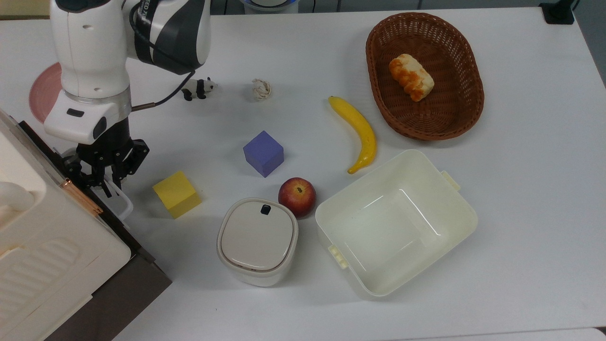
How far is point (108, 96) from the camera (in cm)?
56.7
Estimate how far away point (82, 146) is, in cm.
63.3
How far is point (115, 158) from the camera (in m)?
0.676
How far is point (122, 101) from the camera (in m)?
0.592
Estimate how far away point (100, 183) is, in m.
0.701
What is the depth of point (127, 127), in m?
0.644
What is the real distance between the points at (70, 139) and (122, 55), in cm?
12.9
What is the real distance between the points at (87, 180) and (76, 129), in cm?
16.0
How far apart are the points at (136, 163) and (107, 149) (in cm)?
8.7
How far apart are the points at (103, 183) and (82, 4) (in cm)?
31.1
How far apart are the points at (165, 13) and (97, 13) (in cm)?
10.2
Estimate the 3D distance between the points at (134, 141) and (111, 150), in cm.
6.8
